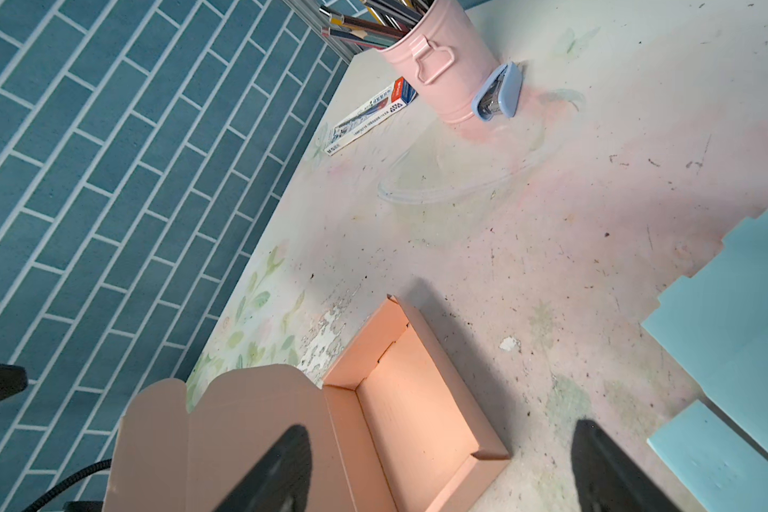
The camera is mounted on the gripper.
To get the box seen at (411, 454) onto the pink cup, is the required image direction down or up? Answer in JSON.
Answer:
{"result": "up"}
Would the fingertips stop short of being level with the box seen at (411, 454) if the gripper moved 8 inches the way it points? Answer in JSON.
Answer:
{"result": false}
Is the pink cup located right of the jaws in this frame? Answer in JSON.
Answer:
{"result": true}
